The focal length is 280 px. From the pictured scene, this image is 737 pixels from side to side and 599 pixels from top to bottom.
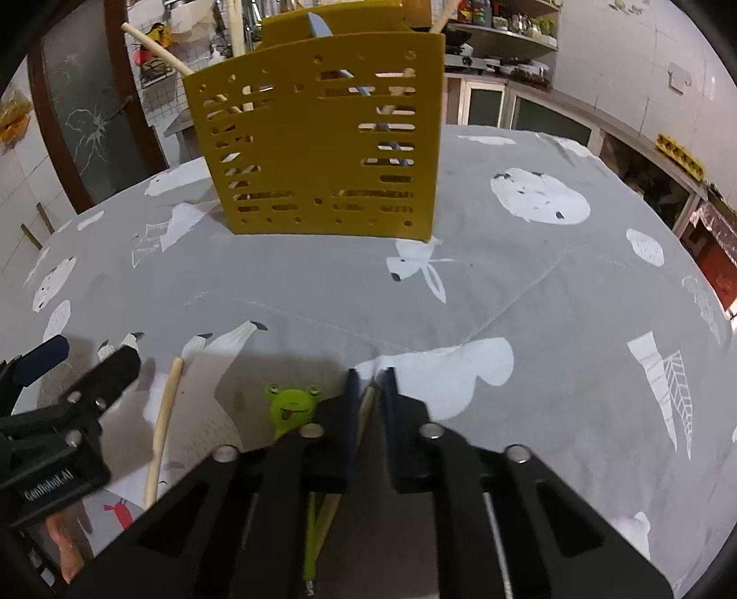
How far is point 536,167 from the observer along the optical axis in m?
0.25

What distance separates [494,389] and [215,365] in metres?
0.14

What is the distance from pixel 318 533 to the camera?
3.20 inches

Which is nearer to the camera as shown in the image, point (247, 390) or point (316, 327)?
point (247, 390)

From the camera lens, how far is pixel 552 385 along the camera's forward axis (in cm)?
11.4

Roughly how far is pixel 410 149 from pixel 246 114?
0.10 m

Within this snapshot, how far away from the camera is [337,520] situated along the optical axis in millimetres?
87

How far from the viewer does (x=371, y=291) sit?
0.508 ft

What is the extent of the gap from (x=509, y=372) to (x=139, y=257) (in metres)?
0.29

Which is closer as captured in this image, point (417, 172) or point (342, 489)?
point (342, 489)

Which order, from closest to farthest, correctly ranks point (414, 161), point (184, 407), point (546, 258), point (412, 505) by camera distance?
point (412, 505) < point (184, 407) < point (414, 161) < point (546, 258)

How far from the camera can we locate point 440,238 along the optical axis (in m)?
0.18

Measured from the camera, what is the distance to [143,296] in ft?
0.54

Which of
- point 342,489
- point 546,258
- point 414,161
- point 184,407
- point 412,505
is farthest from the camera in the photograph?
point 546,258

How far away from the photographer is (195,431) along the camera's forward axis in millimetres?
108

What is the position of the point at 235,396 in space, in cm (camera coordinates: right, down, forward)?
(-6.4, 4.5, 12.0)

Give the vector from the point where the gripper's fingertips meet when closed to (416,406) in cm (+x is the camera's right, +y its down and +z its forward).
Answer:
(1.5, 0.0, -3.6)

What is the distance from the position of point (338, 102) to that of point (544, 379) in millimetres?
174

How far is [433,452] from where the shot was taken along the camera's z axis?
7.1 cm

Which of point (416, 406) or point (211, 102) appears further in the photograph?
point (211, 102)

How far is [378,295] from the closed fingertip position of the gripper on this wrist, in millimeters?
47

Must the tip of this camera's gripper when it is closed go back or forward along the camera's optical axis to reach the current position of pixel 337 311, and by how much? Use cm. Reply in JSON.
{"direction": "forward", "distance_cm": 1.9}

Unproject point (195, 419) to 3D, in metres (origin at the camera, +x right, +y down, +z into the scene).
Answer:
(-0.085, 0.057, 0.112)

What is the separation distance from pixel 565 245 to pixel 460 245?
8.8 centimetres

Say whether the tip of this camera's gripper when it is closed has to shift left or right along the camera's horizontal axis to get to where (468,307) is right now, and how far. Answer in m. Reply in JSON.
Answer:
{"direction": "right", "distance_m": 0.051}

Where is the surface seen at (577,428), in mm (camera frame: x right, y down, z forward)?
(99, 60, 99)

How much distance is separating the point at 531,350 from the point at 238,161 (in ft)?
0.67
